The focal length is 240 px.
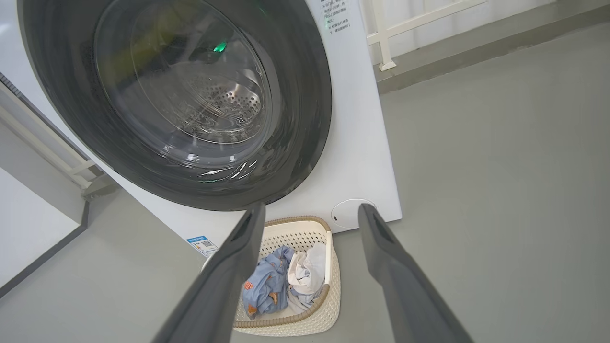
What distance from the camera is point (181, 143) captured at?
1.594ft

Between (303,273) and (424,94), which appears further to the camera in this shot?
(424,94)

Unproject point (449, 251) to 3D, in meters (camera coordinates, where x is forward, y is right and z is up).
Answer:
(0.481, 0.295, -0.163)

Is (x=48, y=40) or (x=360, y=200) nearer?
(x=48, y=40)

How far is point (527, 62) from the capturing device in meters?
0.868

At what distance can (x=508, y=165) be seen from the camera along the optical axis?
57.3 centimetres

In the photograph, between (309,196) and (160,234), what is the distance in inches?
29.74

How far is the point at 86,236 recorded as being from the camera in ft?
4.018

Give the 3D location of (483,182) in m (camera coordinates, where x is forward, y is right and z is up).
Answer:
(0.567, 0.432, -0.027)

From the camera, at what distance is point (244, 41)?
0.333 meters

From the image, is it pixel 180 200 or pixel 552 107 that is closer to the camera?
pixel 180 200

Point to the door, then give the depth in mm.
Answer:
(305, 119), 366 mm

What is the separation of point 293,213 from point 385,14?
1008 millimetres

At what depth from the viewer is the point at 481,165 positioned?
0.608m

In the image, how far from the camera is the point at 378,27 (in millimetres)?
1033

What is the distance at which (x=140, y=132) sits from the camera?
1.483ft

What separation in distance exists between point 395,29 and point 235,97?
3.112 feet

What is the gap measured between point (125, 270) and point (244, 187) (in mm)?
752

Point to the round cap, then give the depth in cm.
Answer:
(350,212), 55.4 cm
